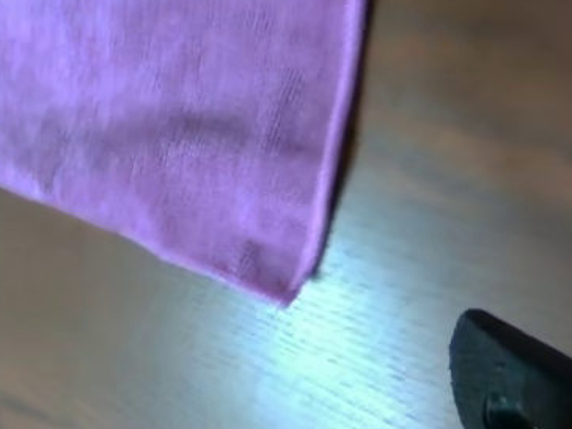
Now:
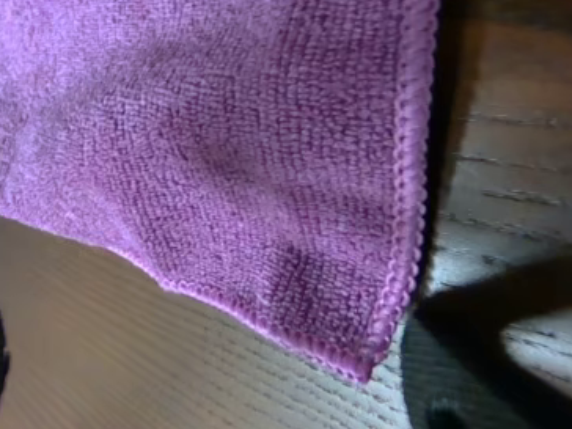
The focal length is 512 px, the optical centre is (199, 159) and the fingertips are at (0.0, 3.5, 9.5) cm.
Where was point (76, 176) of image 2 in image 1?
[121, 186]
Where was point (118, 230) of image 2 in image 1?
[137, 221]
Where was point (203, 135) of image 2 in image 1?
[215, 176]
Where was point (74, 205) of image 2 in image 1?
[110, 203]
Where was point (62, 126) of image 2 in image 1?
[114, 154]
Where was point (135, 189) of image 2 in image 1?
[163, 199]
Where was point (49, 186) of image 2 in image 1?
[97, 189]
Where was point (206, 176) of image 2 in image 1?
[209, 197]
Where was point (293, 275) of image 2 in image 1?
[251, 255]
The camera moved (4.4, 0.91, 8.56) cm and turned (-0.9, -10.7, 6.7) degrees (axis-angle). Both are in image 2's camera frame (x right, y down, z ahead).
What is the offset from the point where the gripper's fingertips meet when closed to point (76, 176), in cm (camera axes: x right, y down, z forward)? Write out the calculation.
In image 1: (121, 186)
Lens distortion: small
Corrected for the turn = (121, 186) rotated by (0.9, 10.7, -6.7) degrees = (220, 181)
Shift in x = 220 - 76 = 144 px
Pixels from centre = 220 - 199 = 21 px
Depth = (focal length * move right - pixels from centre * move ahead) / shift = (512 * 4.4 - 21 * 8.56) / 144 = (2252.8 - 179.76) / 144 = 2073.04 / 144 = 14.4 cm
Right of the camera = (x - centre x) * depth / focal length = (76 - 199) * 14.4 / 512 = -3.5 cm
Down from the camera = (y - centre y) * depth / focal length = (176 - 159) * 14.4 / 512 = 0.5 cm
From the fingertips = (right, down, depth) - fingertips = (-3.5, 0.5, 14.4) - (0.0, 3.5, 9.5) = (-3.5, -3.0, 4.9) cm
Between the fingers? no
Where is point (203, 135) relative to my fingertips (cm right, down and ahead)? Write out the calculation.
In image 1: (215, 176)
Lens distortion: small
Corrected for the turn = (215, 176) rotated by (0.9, 10.7, -6.7) degrees = (314, 161)
Shift in x = 314 - 203 = 111 px
Pixels from centre = 314 - 199 = 115 px
Depth = (focal length * move right - pixels from centre * move ahead) / shift = (512 * 4.4 - 115 * 8.56) / 111 = (2252.8 - 984.4) / 111 = 1268.4 / 111 = 11.4 cm
Right of the camera = (x - centre x) * depth / focal length = (203 - 199) * 11.4 / 512 = 0.1 cm
Down from the camera = (y - centre y) * depth / focal length = (135 - 159) * 11.4 / 512 = -0.5 cm
From the fingertips = (right, down, depth) - fingertips = (0.1, -0.5, 11.4) - (0.0, 3.5, 9.5) = (0.1, -4.0, 1.9) cm
Between the fingers? no
